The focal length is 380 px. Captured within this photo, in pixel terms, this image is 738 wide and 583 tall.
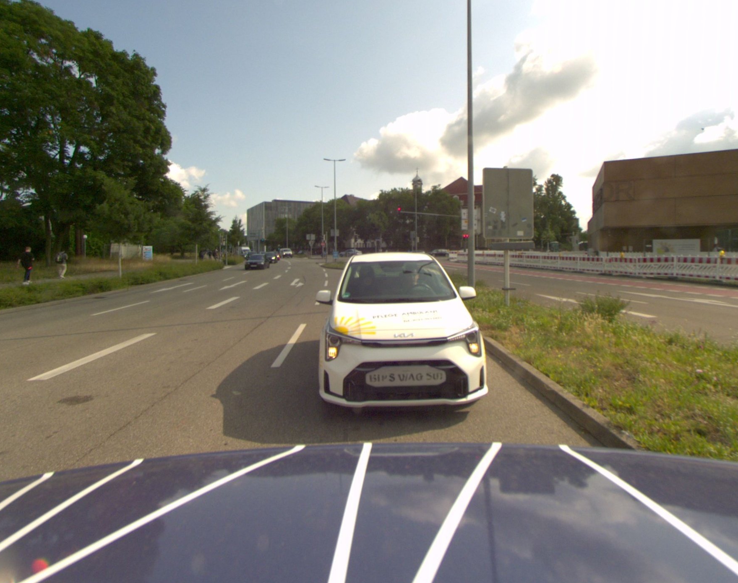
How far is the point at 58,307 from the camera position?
13.2 metres

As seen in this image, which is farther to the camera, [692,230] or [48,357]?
[692,230]

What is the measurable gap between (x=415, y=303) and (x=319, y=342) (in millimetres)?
1680

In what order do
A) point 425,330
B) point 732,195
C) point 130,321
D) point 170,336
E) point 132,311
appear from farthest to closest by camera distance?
point 732,195 > point 132,311 > point 130,321 > point 170,336 > point 425,330

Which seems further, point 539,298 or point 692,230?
point 692,230

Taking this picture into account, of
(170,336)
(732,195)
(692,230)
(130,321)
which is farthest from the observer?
(692,230)

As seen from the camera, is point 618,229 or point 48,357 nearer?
point 48,357

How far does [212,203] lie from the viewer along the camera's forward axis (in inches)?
1158

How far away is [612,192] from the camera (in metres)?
26.4

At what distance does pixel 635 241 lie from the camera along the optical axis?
95.3 ft

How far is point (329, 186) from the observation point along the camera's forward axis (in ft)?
212

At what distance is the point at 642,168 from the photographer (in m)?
25.4

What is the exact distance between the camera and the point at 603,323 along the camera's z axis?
7352 millimetres

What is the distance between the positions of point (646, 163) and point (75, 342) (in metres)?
31.8

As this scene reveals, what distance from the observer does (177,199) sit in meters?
31.3

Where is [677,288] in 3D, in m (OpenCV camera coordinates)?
(11.98, -0.17, 14.94)

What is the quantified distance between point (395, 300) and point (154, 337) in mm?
5662

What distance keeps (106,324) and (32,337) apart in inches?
58.6

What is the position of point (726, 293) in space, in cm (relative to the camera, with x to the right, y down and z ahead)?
(1210, 3, 1303)

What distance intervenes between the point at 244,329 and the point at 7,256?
37.5m

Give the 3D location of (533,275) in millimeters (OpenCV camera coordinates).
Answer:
(9768, -1021, 22689)

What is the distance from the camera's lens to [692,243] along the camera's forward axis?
83.1 ft

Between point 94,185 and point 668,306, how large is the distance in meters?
29.7
